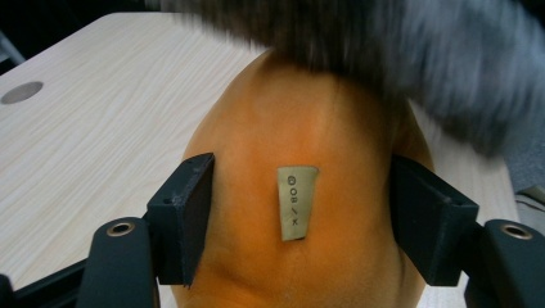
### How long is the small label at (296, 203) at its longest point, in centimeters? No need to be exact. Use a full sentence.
The physical length of the small label at (296, 203) comes to roughly 2 centimeters.

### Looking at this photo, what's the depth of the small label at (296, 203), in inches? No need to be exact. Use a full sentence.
Relative to the camera, the small label at (296, 203) sits at a depth of 3 inches.

